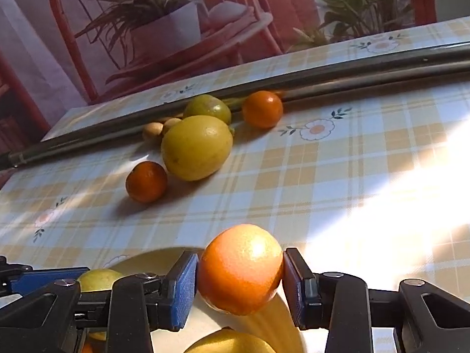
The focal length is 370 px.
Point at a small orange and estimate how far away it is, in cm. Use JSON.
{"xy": [263, 109], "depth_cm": 34.0}
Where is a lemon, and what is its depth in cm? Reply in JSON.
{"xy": [197, 145], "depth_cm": 30.3}
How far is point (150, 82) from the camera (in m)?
0.750
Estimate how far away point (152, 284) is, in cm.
10.0
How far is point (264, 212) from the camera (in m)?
0.275
